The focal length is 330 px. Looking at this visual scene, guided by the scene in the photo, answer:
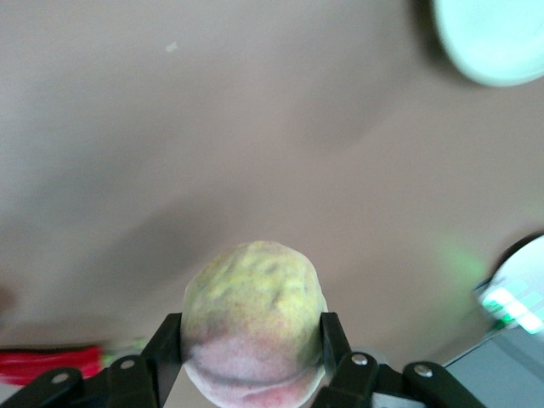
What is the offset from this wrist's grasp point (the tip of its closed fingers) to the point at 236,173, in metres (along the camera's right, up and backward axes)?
(-0.027, 0.091, -0.168)

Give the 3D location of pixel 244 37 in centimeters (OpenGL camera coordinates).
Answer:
(-2.4, 13.8, -26.8)

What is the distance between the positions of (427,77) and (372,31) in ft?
0.26

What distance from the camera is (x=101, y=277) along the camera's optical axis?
35.5cm

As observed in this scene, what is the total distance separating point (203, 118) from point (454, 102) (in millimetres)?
264

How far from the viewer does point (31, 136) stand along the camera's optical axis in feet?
0.88

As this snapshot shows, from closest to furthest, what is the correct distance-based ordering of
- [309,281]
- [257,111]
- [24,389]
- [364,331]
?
[24,389]
[309,281]
[257,111]
[364,331]

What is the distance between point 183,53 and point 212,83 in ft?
0.11

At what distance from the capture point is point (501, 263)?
20.97 inches

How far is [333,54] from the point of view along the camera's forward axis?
293mm

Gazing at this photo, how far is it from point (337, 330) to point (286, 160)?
8.84 inches

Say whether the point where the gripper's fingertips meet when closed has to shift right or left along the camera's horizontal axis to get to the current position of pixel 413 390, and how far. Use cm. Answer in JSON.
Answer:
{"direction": "right", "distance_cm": 5.3}

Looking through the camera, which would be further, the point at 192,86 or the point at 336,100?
the point at 336,100

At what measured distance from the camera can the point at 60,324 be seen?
37.4 centimetres

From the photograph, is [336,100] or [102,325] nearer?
[336,100]

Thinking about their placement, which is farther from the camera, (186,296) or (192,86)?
(192,86)

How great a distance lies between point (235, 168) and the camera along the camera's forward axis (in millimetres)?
327

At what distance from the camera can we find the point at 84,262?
1.118 ft

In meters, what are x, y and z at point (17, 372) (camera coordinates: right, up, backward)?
(-0.292, -0.190, -0.372)

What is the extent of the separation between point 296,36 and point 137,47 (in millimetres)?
129

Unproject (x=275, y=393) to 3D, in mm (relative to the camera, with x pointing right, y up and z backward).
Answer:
(1, -80, -138)

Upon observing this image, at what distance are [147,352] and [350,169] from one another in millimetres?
291

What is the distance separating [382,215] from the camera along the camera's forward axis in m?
0.41

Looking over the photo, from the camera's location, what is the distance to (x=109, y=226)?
32.7cm

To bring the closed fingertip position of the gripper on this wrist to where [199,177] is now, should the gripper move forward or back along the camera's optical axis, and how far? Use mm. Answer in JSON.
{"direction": "forward", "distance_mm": 159}

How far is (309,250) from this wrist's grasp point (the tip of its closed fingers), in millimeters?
253

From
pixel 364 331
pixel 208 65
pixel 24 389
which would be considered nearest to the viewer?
pixel 24 389
